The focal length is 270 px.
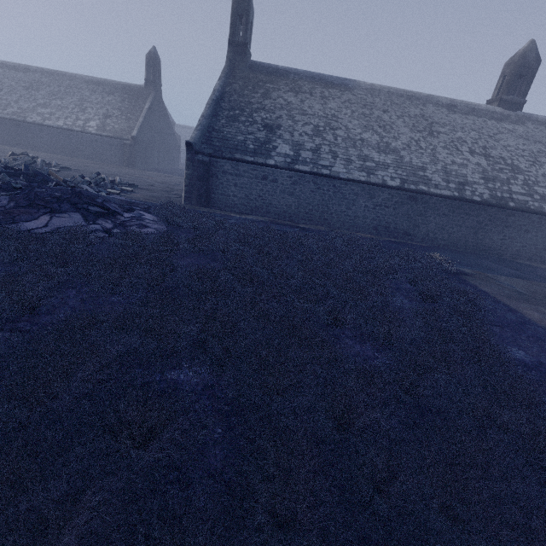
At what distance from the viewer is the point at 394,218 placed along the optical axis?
15.7 metres

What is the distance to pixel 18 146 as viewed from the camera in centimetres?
3009

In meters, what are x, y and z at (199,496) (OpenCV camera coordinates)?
(-0.62, 1.89, 2.30)

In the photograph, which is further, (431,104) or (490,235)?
(431,104)

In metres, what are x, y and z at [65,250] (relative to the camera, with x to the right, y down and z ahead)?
(-4.64, -0.51, 6.10)

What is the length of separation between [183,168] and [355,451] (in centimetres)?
4815

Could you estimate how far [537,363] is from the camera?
559 cm

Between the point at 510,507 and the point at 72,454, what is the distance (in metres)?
3.91

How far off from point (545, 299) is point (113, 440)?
44.5 feet

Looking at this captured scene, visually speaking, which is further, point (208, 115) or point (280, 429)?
point (208, 115)

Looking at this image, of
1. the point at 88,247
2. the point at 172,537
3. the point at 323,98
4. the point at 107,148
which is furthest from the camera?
the point at 107,148

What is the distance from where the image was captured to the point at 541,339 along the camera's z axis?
6.66m

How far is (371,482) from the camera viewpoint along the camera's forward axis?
2.68 meters

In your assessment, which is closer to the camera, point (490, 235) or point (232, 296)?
point (232, 296)

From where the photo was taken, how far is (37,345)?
3.37 m

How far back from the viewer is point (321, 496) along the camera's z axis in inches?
88.0

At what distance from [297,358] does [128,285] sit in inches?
150

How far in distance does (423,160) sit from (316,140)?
20.9 feet

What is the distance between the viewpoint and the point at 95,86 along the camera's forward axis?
106 feet

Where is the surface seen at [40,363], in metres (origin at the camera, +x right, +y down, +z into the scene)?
(-2.56, 0.99, 3.01)

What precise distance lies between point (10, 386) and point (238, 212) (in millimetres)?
13954

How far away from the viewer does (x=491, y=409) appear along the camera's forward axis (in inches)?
134

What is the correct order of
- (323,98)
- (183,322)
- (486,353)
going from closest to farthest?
(183,322) → (486,353) → (323,98)
